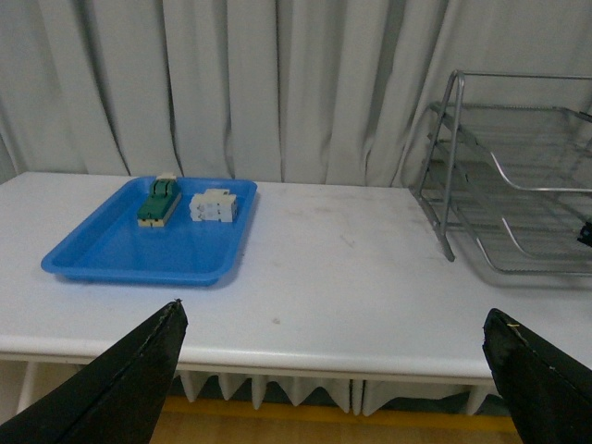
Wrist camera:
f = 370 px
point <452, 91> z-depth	0.626 m
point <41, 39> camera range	0.654 m
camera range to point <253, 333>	0.435 m
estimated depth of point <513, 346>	0.085 m
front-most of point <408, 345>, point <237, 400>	point <408, 345>
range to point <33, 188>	0.767 m
